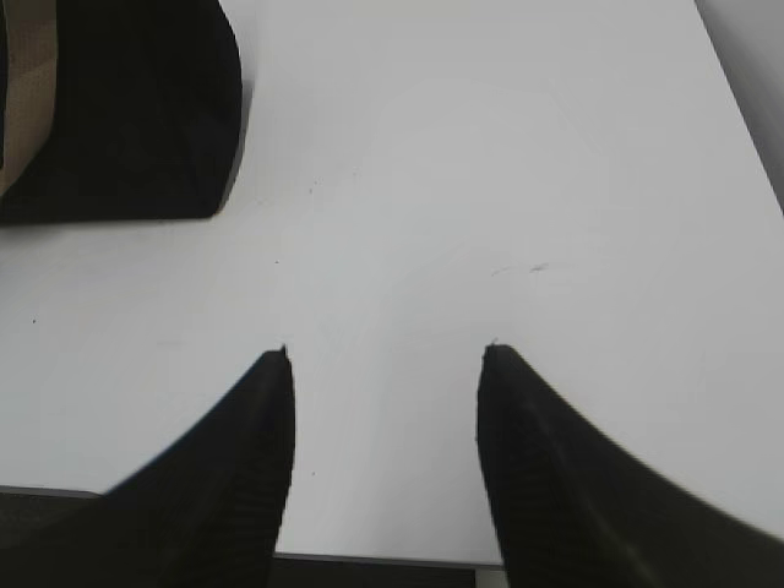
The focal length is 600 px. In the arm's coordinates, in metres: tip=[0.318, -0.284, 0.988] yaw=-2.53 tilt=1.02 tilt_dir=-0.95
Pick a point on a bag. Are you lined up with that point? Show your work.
Bag: pixel (136, 110)
Going straight down, the gripper lands at: (390, 562)
Gap right in the image ≈ -0.136 m
Gap up in the image ≈ 0.217 m
Image right, in the arm's axes = (cos(yaw), sin(yaw)) = (cos(-2.53), sin(-2.53)) = (-0.819, -0.574)
Image up, in the arm's axes = (-sin(yaw), cos(yaw)) = (0.574, -0.819)
Move = gap right · image right + gap up · image up = -0.136 · (-0.819, -0.574) + 0.217 · (0.574, -0.819) = (0.236, -0.100) m
Target = tip + move = (0.318, -0.284) + (0.236, -0.100) = (0.554, -0.384) m
Distance to move = √(0.236² + (-0.100)²) = 0.256 m
Lined up (within 0.02 m)? 0.256 ≥ 0.02, so no
